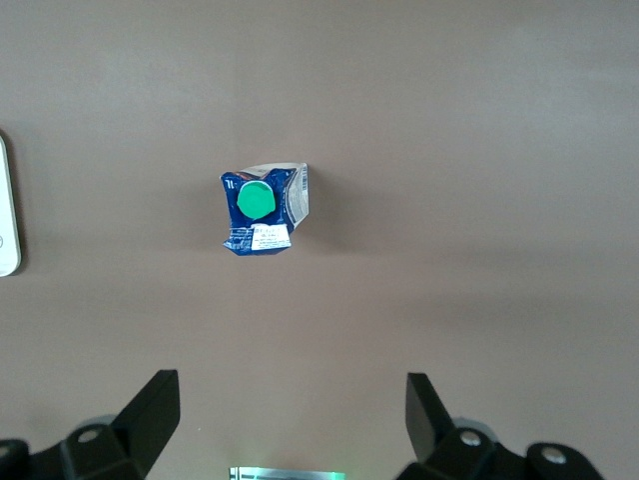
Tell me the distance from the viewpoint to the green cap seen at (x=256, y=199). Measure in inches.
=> 13.4 in
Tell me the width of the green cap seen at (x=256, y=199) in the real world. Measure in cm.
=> 3.3 cm
